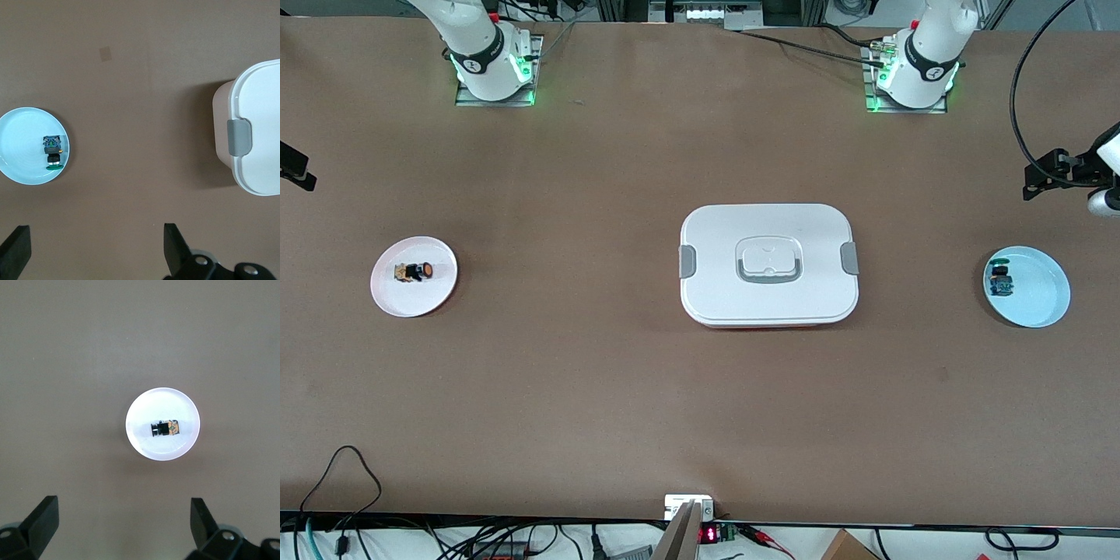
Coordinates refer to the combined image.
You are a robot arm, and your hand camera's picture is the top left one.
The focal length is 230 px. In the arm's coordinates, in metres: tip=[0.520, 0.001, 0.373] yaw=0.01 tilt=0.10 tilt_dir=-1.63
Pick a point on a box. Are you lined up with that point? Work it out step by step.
Box: pixel (265, 125)
Going straight down, the gripper lands at: (109, 138)
Offset right in the image ≈ 0.270 m
Offset up in the image ≈ 0.042 m
Image right, in the arm's axes = (cos(yaw), sin(yaw)) = (cos(0.01), sin(0.01)) = (1.000, 0.010)
Image up, in the arm's axes = (-sin(yaw), cos(yaw)) = (-0.010, 1.000)
Move = offset right * image right + offset up * image up = 0.270 * (1.000, 0.010) + 0.042 * (-0.010, 1.000) = (0.270, 0.045) m
Goal = tip + move = (0.520, 0.001) + (0.270, 0.045) = (0.790, 0.046) m
Distance to move = sqrt(0.270^2 + 0.045^2) = 0.274 m
Lined up (within 0.02 m)? 0.274 >= 0.02, so no
